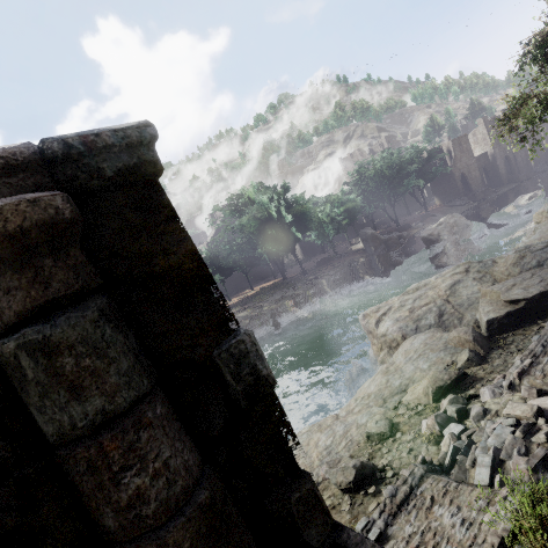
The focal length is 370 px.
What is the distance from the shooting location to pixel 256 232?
43.3 m

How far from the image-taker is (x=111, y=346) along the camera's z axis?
209 centimetres

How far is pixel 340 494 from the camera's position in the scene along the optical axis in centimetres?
792

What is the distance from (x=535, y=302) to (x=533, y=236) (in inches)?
381

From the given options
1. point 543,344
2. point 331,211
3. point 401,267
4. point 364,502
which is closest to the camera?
point 364,502

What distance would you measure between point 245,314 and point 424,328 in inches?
961

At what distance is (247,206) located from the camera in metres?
45.9

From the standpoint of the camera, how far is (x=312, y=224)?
148ft

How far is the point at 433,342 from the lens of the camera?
41.8 ft

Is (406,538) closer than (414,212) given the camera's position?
Yes

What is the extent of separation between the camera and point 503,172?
64934mm

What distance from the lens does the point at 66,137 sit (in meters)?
2.30

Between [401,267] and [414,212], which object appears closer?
[401,267]

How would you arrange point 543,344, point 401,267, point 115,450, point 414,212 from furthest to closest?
1. point 414,212
2. point 401,267
3. point 543,344
4. point 115,450

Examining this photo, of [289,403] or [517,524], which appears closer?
[517,524]

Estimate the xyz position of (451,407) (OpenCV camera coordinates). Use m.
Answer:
(4.17, 3.12, 8.27)

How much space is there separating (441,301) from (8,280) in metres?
16.2

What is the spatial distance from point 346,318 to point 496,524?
24.8 m

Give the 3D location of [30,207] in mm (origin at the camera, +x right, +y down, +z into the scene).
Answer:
(-1150, -314, 1895)

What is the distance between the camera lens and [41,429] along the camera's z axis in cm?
205

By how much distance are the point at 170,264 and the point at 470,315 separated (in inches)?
584

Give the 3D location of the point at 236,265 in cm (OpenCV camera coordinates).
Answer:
(-455, -102, 4848)

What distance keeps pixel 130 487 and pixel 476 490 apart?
5811 mm
